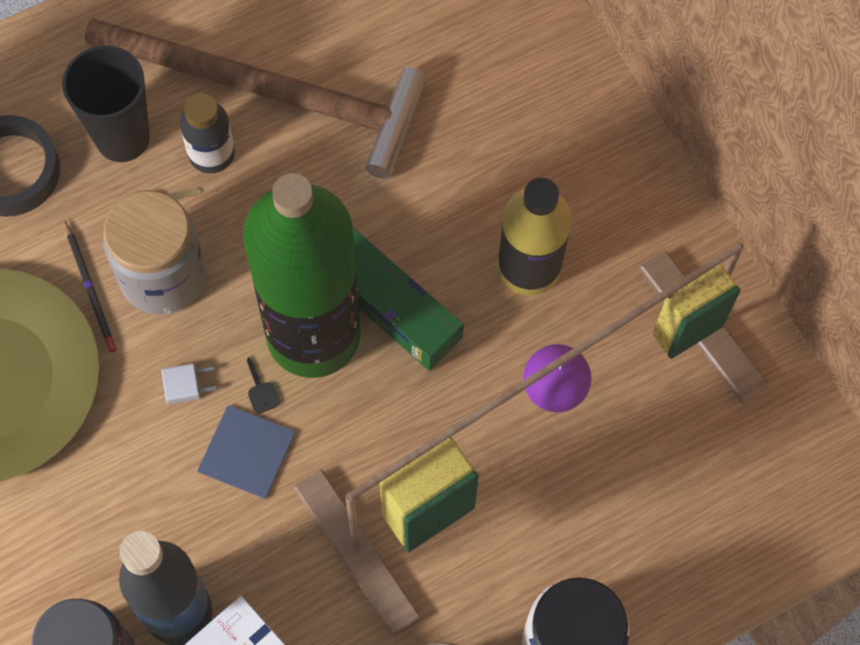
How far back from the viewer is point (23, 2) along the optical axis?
8.431ft

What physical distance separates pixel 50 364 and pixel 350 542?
0.324 m

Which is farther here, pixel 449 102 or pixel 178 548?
pixel 449 102

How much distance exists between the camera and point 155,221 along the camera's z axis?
1524 millimetres

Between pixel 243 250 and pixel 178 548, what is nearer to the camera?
pixel 178 548

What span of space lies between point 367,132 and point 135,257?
0.289m

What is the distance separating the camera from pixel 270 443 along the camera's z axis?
156.5cm

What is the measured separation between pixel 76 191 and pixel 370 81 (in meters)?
0.304

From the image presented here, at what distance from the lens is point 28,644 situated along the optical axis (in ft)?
4.933

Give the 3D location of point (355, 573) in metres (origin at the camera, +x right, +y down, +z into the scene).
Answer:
(-0.065, 0.219, 1.517)

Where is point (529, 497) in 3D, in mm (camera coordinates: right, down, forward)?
(89, 157, 1555)

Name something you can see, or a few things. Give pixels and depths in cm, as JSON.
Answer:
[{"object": "cup", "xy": [109, 92], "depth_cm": 164.5}, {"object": "key", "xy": [261, 392], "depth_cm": 158.3}]

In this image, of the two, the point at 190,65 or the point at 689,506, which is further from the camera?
the point at 190,65

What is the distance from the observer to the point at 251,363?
1594 millimetres

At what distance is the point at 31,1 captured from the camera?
2.570m

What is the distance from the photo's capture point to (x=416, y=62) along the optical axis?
1.709 m

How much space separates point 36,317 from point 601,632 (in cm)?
59.6

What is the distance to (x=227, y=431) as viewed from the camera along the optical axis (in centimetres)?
156.9
